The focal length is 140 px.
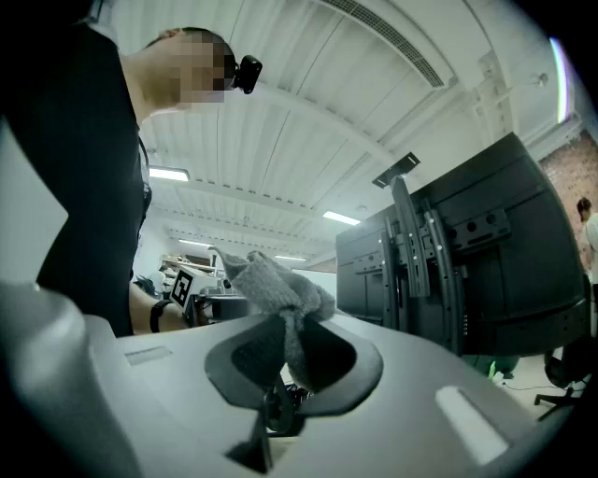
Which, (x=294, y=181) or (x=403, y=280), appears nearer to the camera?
(x=403, y=280)

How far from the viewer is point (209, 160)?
1.737 meters

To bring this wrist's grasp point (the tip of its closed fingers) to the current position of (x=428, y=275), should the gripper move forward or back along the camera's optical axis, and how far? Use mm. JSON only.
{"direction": "forward", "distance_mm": 265}

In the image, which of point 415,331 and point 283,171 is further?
point 283,171

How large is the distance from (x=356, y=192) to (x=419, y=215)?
1998 millimetres

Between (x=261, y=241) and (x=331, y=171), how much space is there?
3.539 metres

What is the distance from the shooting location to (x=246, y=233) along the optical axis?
12.508 ft

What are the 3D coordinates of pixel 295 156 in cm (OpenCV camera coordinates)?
(-4.3, -110.5, 174.5)

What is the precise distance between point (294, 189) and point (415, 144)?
6.341 ft

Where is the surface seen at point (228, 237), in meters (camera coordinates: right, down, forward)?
(-2.424, -0.020, 4.558)

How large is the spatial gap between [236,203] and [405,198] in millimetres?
2939

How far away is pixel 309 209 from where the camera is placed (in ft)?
9.508

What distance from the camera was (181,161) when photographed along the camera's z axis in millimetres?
1672

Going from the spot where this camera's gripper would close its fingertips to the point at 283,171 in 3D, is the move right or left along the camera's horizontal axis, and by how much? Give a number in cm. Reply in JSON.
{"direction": "left", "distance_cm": 22.4}

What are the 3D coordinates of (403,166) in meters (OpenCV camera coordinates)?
(0.507, -0.349, 0.551)

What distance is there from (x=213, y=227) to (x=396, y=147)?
4.207 m

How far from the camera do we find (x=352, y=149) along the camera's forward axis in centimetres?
157.3

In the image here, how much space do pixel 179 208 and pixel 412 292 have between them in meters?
4.291

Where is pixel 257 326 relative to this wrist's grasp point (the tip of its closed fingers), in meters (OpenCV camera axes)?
(-0.018, -0.001, -0.033)

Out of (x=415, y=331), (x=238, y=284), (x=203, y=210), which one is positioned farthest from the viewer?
(x=203, y=210)

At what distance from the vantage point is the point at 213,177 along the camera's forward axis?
2.072m

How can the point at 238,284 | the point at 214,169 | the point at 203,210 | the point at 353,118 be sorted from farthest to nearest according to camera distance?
the point at 203,210
the point at 214,169
the point at 353,118
the point at 238,284

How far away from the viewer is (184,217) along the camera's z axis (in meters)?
3.136

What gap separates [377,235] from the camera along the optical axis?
2.367 ft

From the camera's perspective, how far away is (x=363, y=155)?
5.337 ft

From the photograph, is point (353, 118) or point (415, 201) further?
point (353, 118)

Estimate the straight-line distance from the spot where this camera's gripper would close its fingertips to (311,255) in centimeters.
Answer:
536.8
